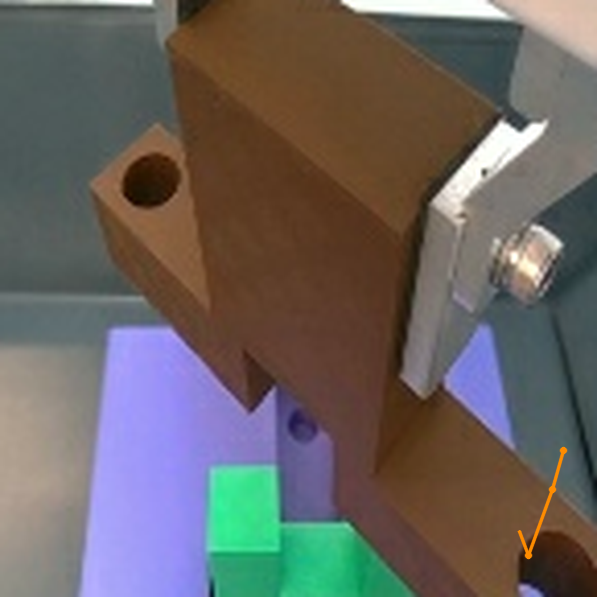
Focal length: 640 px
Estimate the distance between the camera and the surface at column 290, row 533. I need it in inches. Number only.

12.3

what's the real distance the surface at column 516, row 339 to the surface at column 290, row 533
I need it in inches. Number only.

8.9

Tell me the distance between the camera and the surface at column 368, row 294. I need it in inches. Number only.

4.9

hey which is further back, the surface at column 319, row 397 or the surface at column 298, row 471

surface at column 298, row 471

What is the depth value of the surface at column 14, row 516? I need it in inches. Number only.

14.6

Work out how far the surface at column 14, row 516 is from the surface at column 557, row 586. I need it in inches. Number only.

12.4

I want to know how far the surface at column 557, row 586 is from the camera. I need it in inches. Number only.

6.7

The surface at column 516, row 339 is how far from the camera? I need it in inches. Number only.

18.0

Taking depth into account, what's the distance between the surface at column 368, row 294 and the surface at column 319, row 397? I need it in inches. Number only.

1.7

